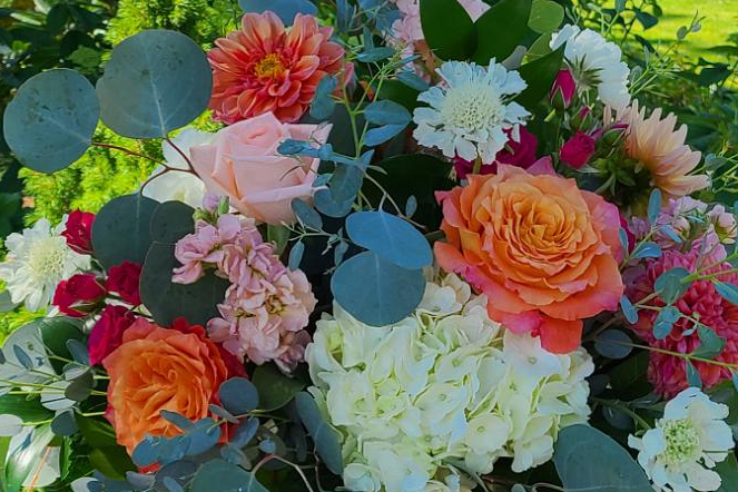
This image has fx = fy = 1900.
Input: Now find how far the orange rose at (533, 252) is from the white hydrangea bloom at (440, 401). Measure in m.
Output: 0.106 meters
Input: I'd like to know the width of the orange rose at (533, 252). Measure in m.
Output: 0.116 meters
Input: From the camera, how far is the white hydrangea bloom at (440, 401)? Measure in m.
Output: 1.123 meters
